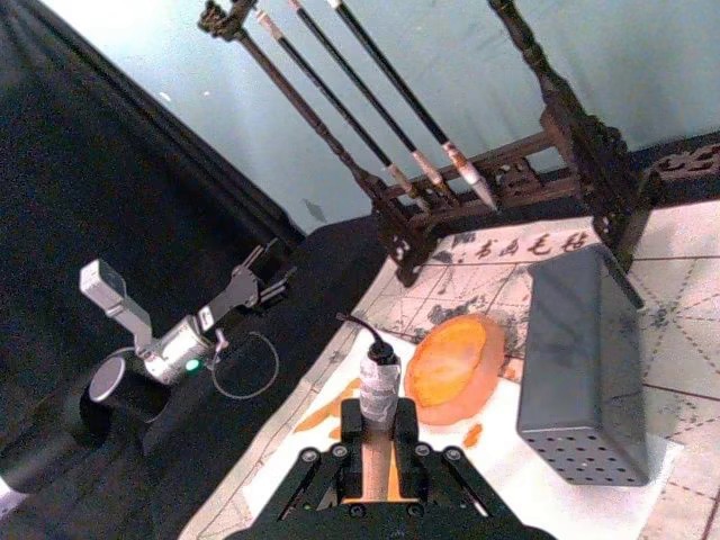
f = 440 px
Question: Is the surface at 560,116 at a shallower depth than the surface at 59,275?
[A] Yes
[B] No
Answer: [A] Yes

Question: Can you tell how far the surface at 104,138 is from the camera?
[A] 961 millimeters
[B] 591 millimeters
Answer: [A] 961 millimeters

Question: How far into the scene is the handle at 379,388, counting from the camera?
[A] 69 millimeters
[B] 141 millimeters
Answer: [B] 141 millimeters

Question: Which of the surface at 362,199 and the surface at 336,424 is at the greater distance from the camera?
[A] the surface at 362,199
[B] the surface at 336,424
Answer: [A] the surface at 362,199

Question: What is the true 3D distance from the handle at 379,388 to the surface at 560,116?
[A] 461 millimeters
[B] 138 millimeters
[C] 252 millimeters
[D] 844 millimeters
Answer: [C] 252 millimeters

